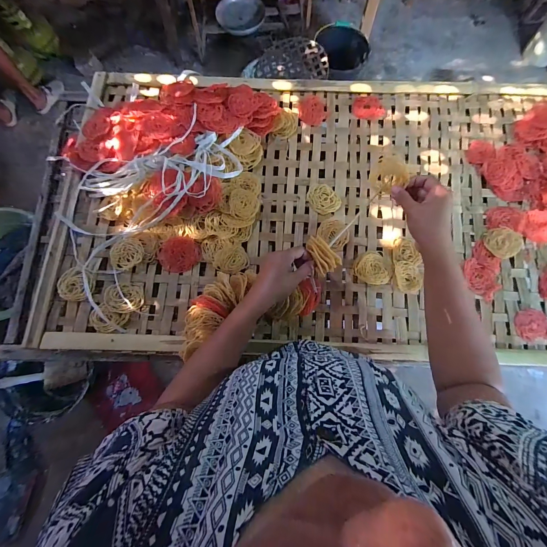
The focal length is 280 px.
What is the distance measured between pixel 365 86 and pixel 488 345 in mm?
593

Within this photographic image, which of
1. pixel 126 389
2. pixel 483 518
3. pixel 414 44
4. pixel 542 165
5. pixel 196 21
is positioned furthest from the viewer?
pixel 414 44

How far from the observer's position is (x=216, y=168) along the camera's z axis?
52.7cm

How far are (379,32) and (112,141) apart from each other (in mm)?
2348

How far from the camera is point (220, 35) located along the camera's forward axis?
1.933 metres

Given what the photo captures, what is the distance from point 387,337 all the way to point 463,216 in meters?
0.311

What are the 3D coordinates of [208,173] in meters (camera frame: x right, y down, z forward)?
(-0.119, -0.184, 0.517)

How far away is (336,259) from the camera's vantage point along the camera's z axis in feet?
1.545

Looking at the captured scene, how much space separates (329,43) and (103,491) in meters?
2.410

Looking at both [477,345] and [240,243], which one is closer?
[477,345]

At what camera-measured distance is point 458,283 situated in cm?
40.3

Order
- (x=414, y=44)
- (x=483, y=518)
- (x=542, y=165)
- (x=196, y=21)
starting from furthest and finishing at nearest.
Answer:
(x=414, y=44), (x=196, y=21), (x=542, y=165), (x=483, y=518)

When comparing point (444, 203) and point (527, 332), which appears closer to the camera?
point (444, 203)

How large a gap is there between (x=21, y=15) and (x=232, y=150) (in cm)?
236.5

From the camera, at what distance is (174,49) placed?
1.950 metres

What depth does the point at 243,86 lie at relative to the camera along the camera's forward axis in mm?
637

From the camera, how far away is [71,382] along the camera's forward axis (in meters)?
1.498

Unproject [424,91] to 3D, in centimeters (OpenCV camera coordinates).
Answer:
(34.8, -42.0, 65.0)

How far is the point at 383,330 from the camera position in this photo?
0.539 metres

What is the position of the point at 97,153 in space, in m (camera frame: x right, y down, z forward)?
(-0.364, -0.249, 0.583)

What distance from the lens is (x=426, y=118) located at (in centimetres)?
63.6

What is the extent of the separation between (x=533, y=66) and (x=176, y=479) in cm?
294.3

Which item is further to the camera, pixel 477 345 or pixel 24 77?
pixel 24 77
